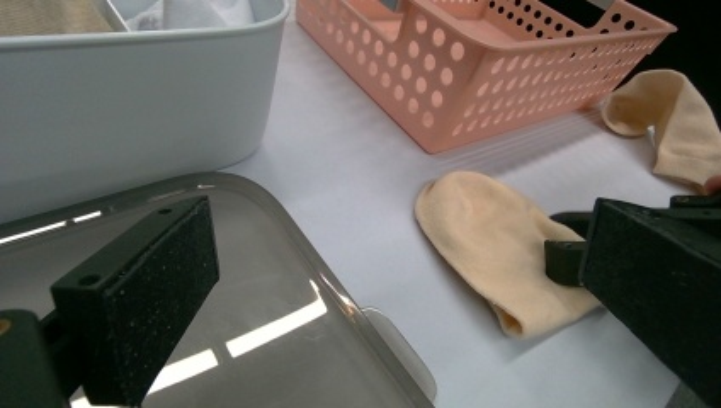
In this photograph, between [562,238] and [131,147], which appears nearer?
[131,147]

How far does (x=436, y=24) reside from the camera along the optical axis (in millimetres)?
204

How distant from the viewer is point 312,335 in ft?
0.466

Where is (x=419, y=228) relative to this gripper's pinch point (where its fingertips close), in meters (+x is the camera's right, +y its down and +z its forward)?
(0.022, 0.007, 0.088)

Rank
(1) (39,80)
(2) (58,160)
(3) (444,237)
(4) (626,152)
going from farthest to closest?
(4) (626,152) → (3) (444,237) → (2) (58,160) → (1) (39,80)

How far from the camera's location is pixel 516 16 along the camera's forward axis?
433 millimetres

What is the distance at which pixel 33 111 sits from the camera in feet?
0.368

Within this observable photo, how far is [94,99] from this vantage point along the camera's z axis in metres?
0.121

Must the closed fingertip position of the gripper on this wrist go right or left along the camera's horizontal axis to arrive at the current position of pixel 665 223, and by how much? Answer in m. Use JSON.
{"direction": "right", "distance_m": 0.050}

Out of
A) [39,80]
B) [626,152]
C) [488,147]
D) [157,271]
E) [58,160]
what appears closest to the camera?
[157,271]

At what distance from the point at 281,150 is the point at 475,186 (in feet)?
0.370

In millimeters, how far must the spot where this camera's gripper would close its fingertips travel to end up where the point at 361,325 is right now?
59

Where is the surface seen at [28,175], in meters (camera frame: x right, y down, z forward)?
(-0.115, -0.009, 0.127)

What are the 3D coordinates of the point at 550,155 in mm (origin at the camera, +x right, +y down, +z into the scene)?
(152, -38, 291)

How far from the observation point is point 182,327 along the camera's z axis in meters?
0.073

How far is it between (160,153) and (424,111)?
15.4cm

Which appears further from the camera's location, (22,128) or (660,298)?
(22,128)

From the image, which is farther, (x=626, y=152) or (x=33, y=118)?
(x=626, y=152)

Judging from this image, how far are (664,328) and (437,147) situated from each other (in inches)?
7.18

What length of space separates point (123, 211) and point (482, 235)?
0.168m

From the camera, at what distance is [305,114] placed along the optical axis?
0.788 ft

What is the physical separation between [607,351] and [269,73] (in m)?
0.209

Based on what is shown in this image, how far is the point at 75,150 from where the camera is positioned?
131 mm

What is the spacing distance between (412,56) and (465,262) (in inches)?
5.14

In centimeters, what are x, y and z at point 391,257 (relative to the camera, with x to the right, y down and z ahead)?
(1.6, 2.7, 18.1)

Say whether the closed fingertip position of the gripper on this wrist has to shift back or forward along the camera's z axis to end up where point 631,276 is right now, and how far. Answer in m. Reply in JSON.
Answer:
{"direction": "back", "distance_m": 0.037}

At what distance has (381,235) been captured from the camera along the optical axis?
7.45 inches
